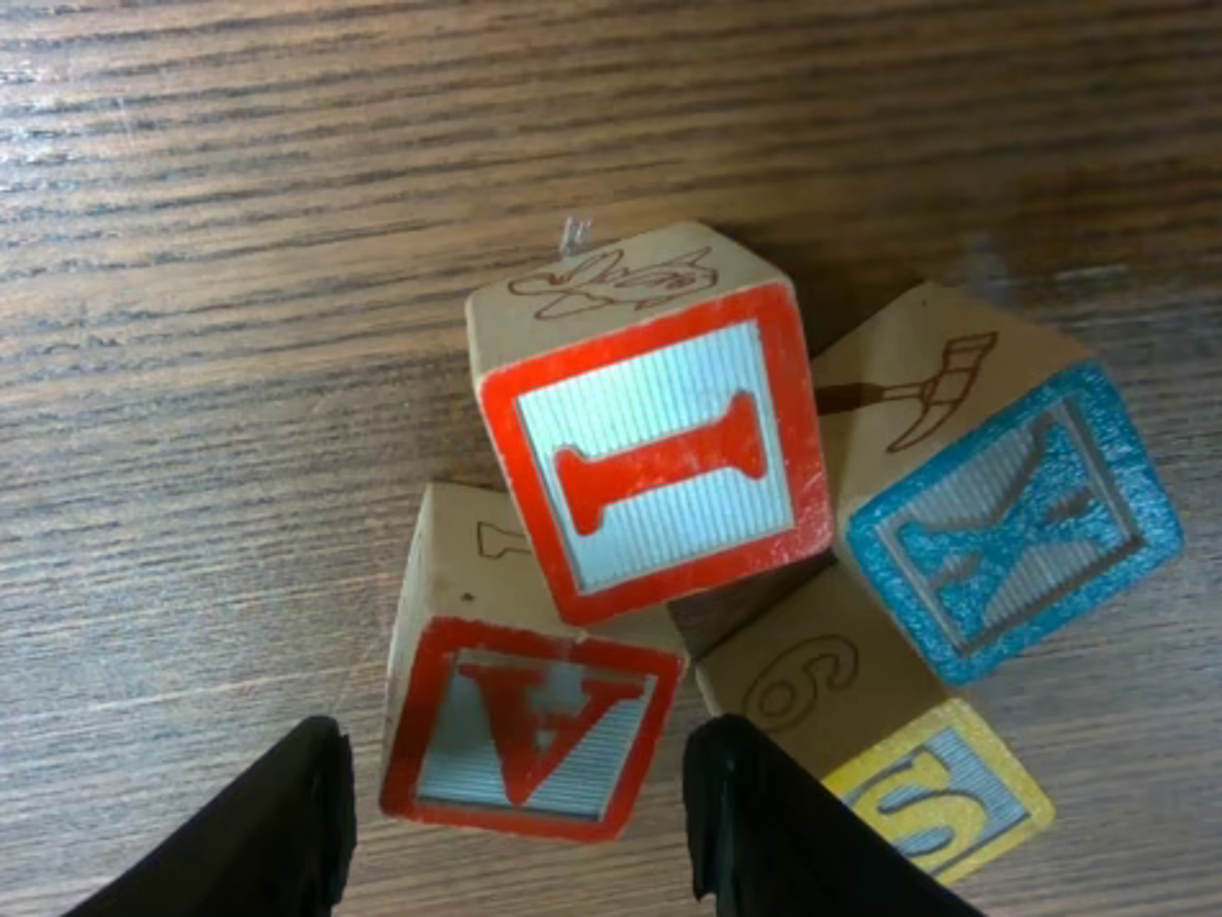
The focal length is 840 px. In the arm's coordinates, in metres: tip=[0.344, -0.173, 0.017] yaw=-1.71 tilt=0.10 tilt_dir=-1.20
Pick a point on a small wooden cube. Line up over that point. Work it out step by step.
Small wooden cube: pixel (637, 345)
Where the gripper would land: (525, 759)
Offset right in the picture ≈ 0.009 m
Offset up in the picture ≈ 0.049 m
Picture right, in the arm's axes = (cos(yaw), sin(yaw)) = (cos(-1.71), sin(-1.71)) = (-0.139, -0.990)
Picture up, in the arm's axes = (-sin(yaw), cos(yaw)) = (0.990, -0.139)
Move = offset right × picture right + offset up × picture up = 0.009 × (-0.139, -0.990) + 0.049 × (0.990, -0.139) = (0.047, -0.016) m
Goal = tip + move = (0.344, -0.173) + (0.047, -0.016) = (0.391, -0.189) m
Distance to move = √(0.047² + (-0.016)²) = 0.050 m
Lined up to begin with (within 0.02 m)? 0.050 ≥ 0.02, so no
